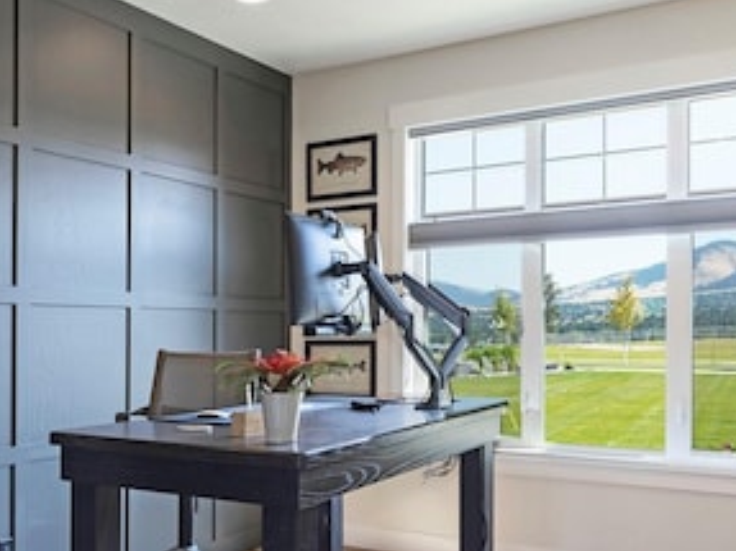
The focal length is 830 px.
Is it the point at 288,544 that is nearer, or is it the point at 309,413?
the point at 288,544

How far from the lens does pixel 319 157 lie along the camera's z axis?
16.3 ft

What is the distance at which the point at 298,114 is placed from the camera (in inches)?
199

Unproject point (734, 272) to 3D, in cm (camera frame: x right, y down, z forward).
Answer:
(168, 0, 396)

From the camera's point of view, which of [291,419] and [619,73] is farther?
[619,73]

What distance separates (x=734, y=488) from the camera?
3784mm

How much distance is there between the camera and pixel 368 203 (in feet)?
15.7

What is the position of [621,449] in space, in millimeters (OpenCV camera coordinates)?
(1240, 865, 4141)

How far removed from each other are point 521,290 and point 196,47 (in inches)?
83.3

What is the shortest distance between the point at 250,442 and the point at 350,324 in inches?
33.6

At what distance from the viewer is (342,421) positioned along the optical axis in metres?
2.49

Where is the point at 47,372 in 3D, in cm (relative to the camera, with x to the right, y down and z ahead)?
(-136, 42, 344)

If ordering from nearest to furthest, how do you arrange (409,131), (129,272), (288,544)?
(288,544), (129,272), (409,131)

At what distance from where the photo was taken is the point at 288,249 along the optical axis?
98.5 inches

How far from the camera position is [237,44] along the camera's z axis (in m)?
4.55

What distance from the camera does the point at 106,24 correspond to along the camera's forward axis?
382 centimetres

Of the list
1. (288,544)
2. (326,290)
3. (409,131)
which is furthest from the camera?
(409,131)

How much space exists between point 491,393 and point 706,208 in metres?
1.40

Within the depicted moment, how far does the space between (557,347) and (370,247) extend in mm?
1739

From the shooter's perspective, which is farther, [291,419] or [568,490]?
[568,490]

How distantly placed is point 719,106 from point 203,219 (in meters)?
2.58

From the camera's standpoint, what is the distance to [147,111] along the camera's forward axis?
4.05 m

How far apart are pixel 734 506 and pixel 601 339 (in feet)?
3.16
